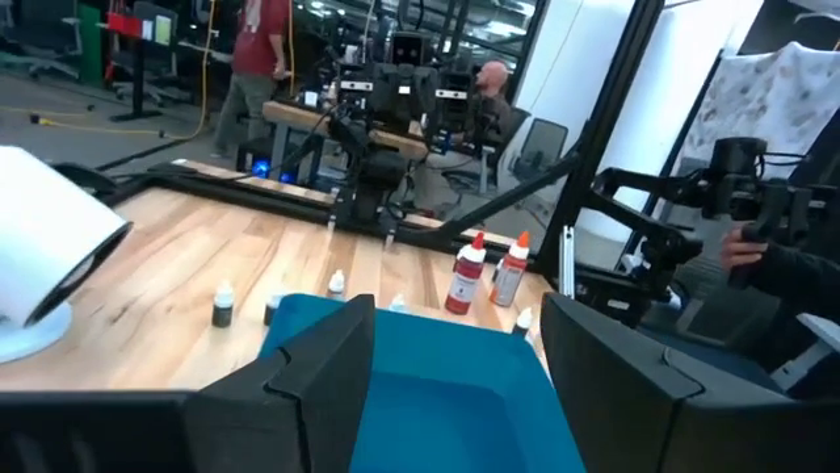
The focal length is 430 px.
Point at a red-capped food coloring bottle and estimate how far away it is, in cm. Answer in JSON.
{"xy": [470, 255], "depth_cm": 57.9}
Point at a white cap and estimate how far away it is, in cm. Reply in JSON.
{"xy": [223, 300], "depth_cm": 43.3}
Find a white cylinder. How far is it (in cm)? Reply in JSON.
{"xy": [62, 231], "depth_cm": 31.2}
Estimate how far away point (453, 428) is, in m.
0.40
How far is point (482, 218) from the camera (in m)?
0.79
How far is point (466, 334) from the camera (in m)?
0.45
